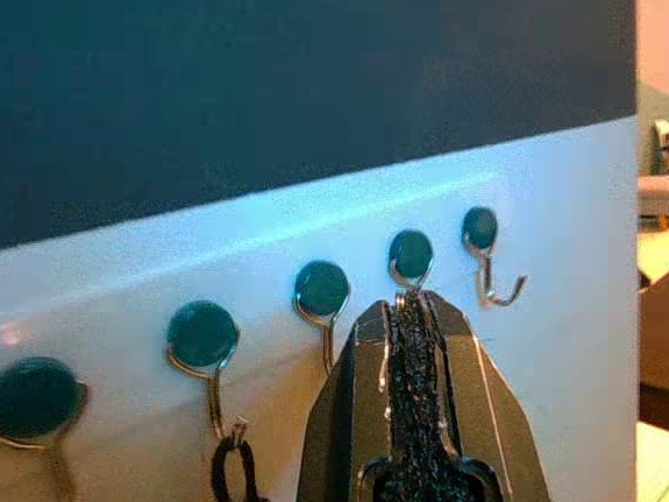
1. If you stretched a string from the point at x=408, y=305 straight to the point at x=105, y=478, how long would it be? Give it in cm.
8.2 centimetres
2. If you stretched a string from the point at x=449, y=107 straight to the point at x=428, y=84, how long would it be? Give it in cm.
1.3 centimetres
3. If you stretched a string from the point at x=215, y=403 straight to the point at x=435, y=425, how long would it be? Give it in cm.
7.3 centimetres
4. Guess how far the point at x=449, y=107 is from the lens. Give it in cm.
17.2 centimetres
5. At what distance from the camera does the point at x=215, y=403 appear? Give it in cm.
12.4 centimetres
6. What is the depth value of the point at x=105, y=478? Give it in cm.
11.1 centimetres
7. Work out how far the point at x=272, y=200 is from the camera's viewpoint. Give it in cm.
13.4 centimetres
